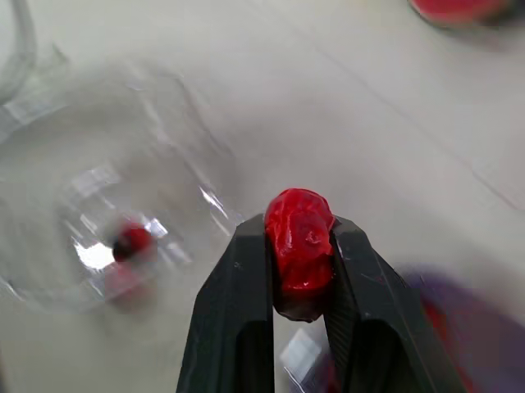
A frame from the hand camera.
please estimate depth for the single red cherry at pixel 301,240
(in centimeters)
The depth is 7.2cm.
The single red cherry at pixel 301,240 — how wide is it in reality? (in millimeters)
Looks like 13mm.
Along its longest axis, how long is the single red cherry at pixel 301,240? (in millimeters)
33mm or so.
